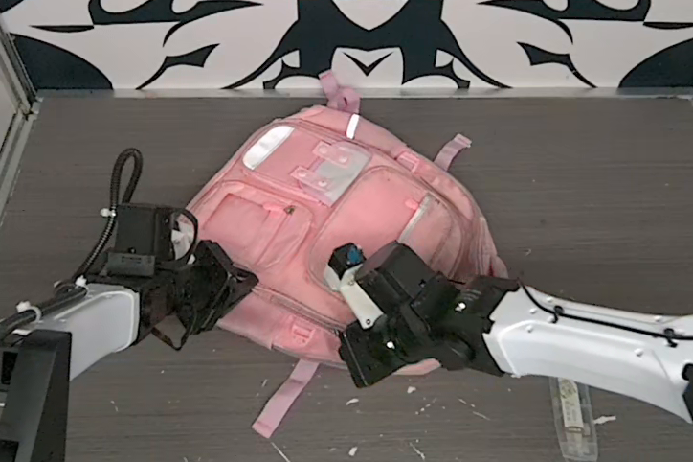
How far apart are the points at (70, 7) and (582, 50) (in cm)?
84.6
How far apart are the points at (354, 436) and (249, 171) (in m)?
0.39
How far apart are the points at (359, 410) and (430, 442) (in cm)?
9.3
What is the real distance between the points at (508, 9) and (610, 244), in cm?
40.0
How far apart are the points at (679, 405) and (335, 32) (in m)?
0.82
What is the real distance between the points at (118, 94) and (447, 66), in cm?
58.2
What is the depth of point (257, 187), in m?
1.02
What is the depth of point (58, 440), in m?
0.50
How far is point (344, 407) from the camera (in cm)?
90.2
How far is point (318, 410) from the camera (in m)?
0.90
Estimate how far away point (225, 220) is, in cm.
99.0
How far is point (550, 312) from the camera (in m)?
0.59
